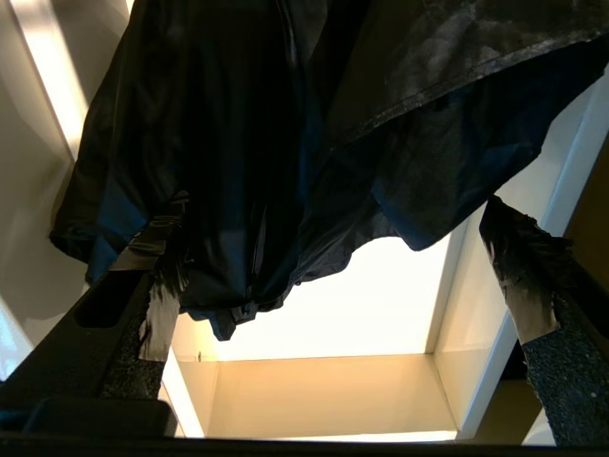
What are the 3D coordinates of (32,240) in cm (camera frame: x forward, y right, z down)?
(13.6, -9.2, 0.4)

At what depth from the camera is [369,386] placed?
1.032 ft

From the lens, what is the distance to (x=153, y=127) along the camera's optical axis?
0.126 metres

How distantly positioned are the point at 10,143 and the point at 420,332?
28.8 cm

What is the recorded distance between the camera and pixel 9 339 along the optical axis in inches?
5.19

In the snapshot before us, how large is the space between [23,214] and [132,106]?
5.2 centimetres

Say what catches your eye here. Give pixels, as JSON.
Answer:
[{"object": "rumpled fabric", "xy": [303, 146]}]

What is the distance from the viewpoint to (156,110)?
0.125 meters

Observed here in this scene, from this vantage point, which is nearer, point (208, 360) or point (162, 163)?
point (162, 163)

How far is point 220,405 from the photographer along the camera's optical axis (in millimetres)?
306

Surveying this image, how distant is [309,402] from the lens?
304 mm

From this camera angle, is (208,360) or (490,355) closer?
(490,355)

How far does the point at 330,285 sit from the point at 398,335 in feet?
0.257

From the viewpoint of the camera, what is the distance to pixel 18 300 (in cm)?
13.1

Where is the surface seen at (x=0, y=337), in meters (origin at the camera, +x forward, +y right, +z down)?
(0.131, -0.099, 0.035)

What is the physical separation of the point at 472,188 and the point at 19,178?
5.63 inches

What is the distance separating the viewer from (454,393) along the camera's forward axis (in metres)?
0.292
